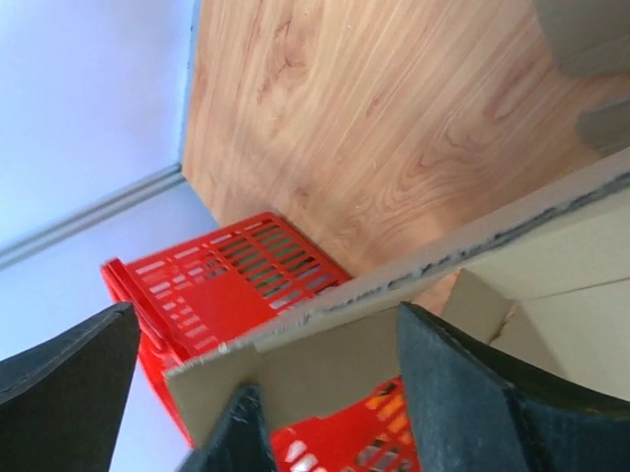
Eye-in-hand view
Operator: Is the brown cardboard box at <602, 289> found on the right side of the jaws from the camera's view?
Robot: Yep.
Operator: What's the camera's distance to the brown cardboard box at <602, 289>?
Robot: About 13.0 in.
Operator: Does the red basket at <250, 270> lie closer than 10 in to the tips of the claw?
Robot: Nope.
